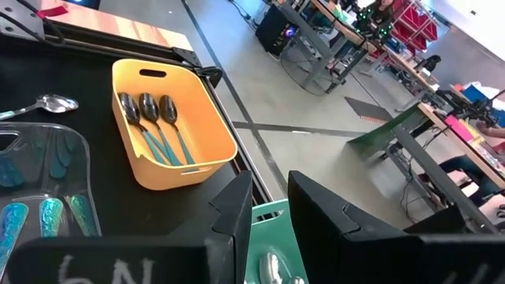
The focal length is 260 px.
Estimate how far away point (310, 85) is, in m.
3.463
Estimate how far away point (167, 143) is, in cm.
42.3
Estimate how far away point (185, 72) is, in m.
0.458
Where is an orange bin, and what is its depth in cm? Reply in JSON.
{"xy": [209, 150], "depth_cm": 43.0}
